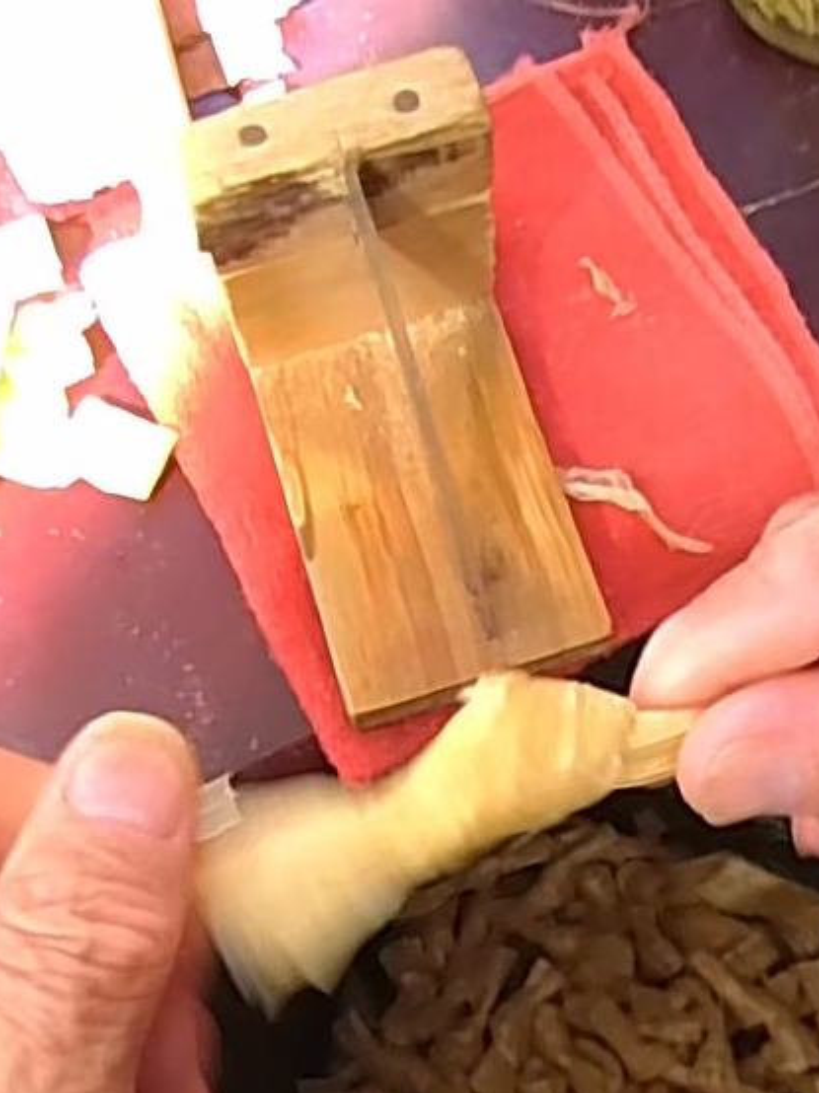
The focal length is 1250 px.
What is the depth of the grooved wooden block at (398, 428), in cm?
25.4
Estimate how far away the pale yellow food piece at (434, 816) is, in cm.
17.9
